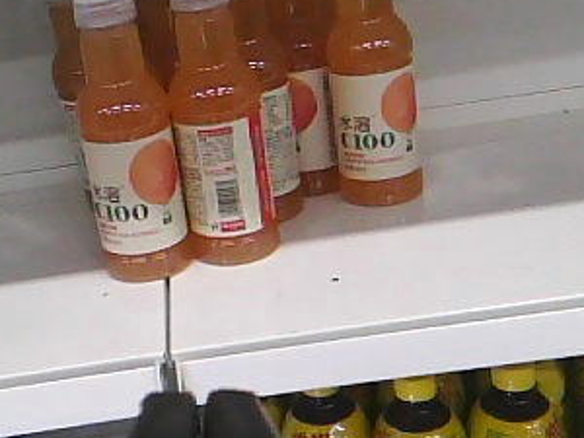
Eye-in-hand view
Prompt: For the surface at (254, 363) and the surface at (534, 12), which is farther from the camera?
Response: The surface at (534, 12)

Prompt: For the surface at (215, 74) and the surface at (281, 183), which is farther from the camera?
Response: The surface at (281, 183)

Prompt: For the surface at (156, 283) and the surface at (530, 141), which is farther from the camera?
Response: The surface at (530, 141)

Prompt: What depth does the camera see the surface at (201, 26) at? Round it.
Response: Roughly 62 cm

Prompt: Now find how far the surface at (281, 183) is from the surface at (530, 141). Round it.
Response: Roughly 24 cm

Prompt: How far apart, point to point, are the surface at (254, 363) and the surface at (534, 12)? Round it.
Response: Roughly 46 cm

